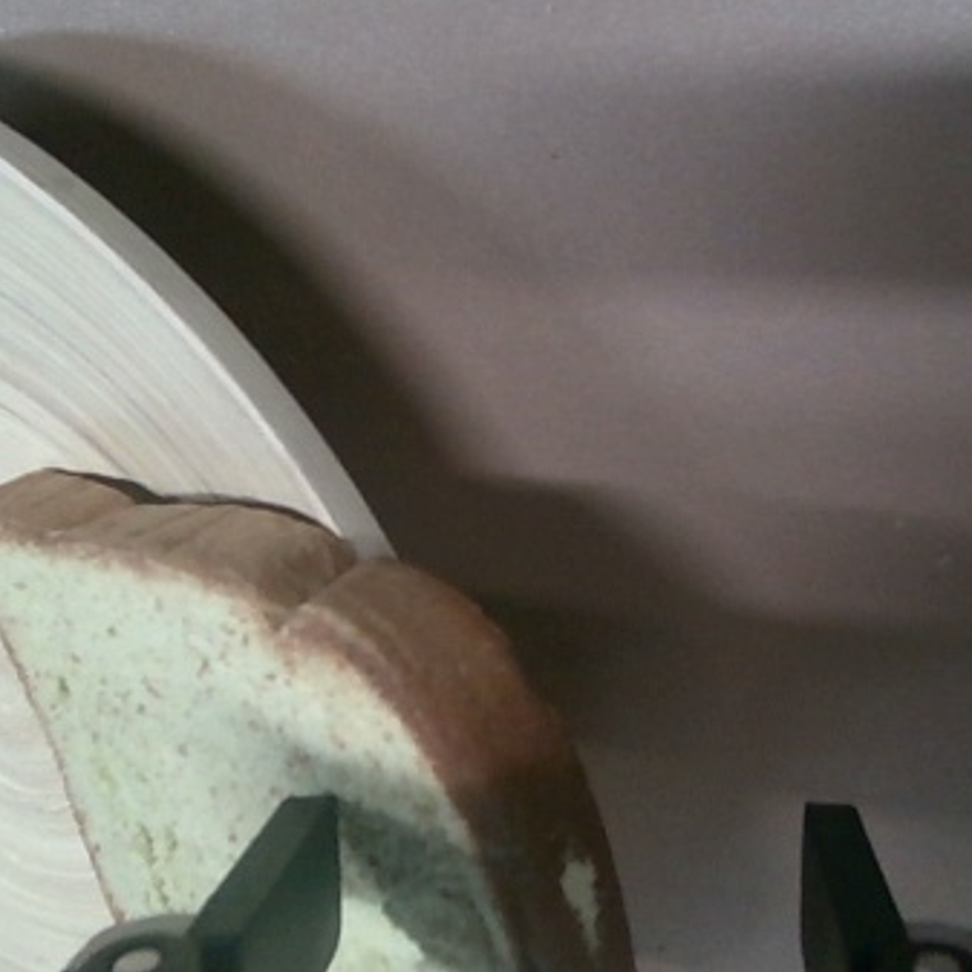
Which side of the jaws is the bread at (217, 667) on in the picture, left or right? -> left
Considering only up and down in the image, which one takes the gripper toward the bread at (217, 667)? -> up
